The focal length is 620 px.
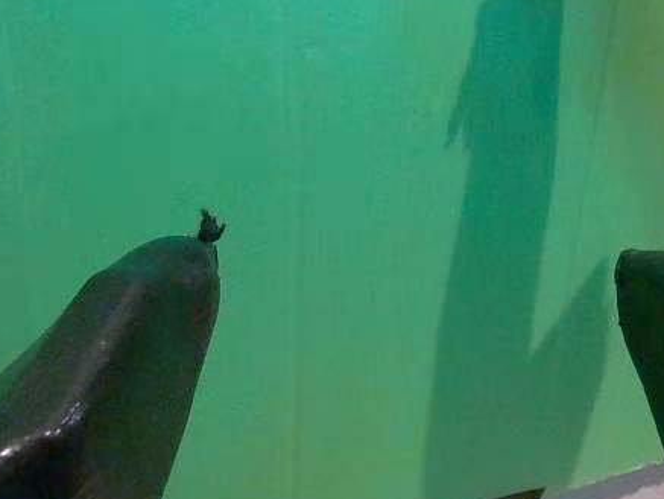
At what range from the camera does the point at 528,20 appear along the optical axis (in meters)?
0.218

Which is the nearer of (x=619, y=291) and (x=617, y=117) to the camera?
(x=619, y=291)

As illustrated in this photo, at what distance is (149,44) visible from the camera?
0.182 m

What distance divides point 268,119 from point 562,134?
0.394 feet

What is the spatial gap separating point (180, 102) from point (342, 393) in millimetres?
128

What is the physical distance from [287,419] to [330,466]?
0.032m

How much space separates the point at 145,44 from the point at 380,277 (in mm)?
116

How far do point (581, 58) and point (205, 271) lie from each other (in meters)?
0.197

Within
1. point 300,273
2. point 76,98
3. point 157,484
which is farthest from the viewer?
point 300,273

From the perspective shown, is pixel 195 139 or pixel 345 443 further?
pixel 345 443

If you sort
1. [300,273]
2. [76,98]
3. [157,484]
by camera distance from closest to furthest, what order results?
[157,484]
[76,98]
[300,273]

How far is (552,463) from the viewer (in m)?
0.307

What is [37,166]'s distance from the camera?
0.184 m

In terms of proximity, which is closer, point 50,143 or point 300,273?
point 50,143

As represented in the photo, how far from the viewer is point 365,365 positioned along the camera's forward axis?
248 mm

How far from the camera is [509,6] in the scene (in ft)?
0.703

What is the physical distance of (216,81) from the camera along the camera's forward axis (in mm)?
192

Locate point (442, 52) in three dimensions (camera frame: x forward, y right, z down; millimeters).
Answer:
(213, 39, -70)

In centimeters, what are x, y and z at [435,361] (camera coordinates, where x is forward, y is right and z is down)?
(25.9, 4.3, 4.6)

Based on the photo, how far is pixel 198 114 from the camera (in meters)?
0.194

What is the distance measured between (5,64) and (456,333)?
0.611 ft

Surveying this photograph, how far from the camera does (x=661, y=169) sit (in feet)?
0.866

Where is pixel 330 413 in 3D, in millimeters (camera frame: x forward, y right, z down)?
(250, 0, 64)
